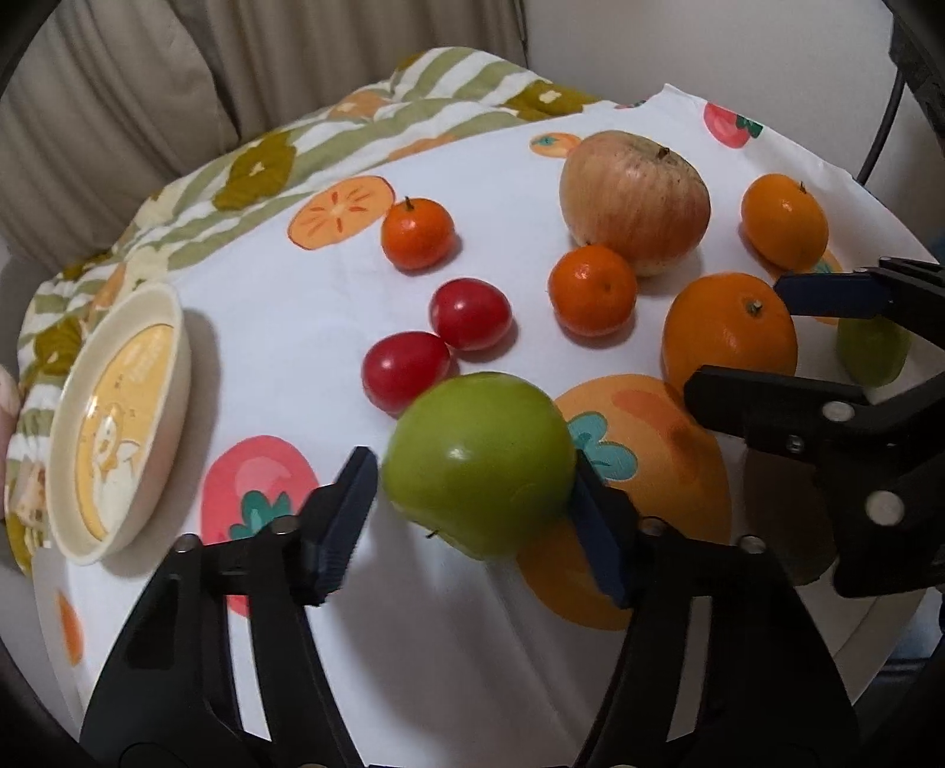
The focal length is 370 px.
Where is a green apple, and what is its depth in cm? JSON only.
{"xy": [480, 457], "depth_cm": 8.2}
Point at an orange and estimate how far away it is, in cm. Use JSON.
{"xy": [592, 286], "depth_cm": 12.8}
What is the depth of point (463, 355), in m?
0.152
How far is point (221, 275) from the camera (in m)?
0.219
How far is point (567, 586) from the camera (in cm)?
10.0
